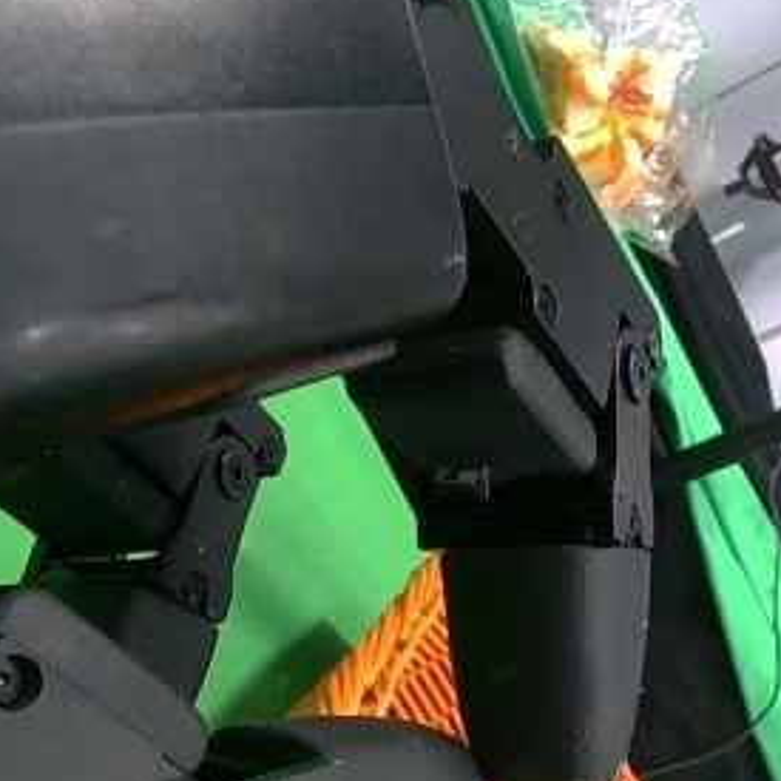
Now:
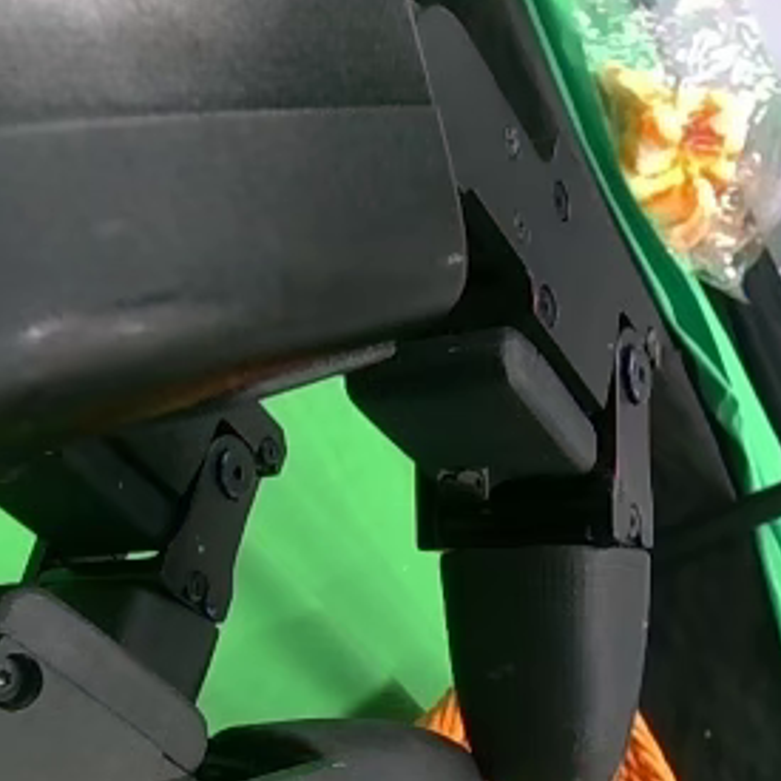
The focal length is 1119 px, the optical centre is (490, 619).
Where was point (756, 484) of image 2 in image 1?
[686, 441]
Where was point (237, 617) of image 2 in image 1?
hidden
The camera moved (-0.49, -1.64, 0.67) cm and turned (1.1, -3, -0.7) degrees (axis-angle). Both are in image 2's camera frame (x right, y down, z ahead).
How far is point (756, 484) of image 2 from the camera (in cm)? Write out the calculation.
In image 1: (686, 441)
Lens distortion: small
Without the rotation = (686, 441) rotated by (-1.1, 3, 0.7) degrees = (748, 464)
Shift in y = 464 - 484 = -20 px
Pixels from centre = 464 - 619 = -155 px
Depth = (focal length * move down - pixels from centre * move ahead) / shift = (1119 * (-1.64) - (-155) * 0.67) / (-20) = (-1835.16 - (-103.85)) / (-20) = -1731.31 / (-20) = 86.6 cm
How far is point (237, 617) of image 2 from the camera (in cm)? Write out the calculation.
In image 1: hidden, so can't triangulate
Estimated depth ~ 38.5 cm
